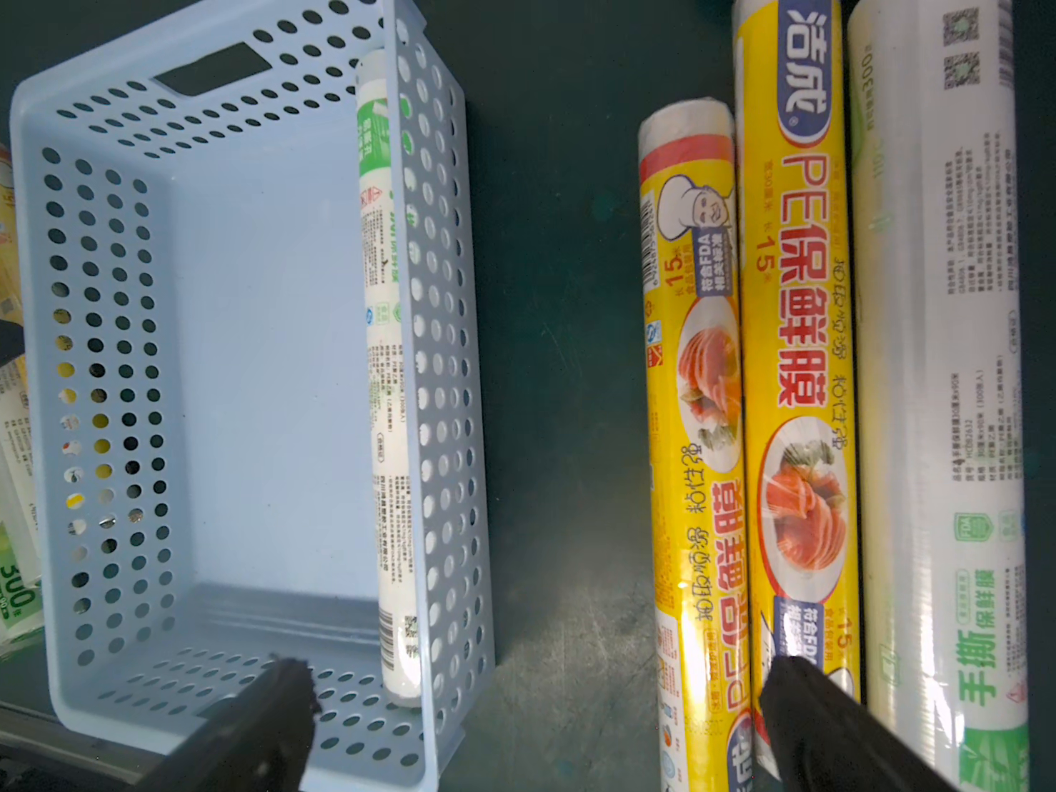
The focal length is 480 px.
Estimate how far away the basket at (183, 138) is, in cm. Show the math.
Real size: about 25.7 cm
Edge pixels: (33, 423), (480, 398)
Size in the image = sqrt((480 - 33)^2 + (423 - 398)^2) = 448 px
Depth = focal length * real size / size in the image = 480 * 25.7 / 448 = 27.5 cm
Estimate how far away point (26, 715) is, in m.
0.424
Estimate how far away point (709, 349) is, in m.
0.199
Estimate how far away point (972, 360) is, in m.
0.164
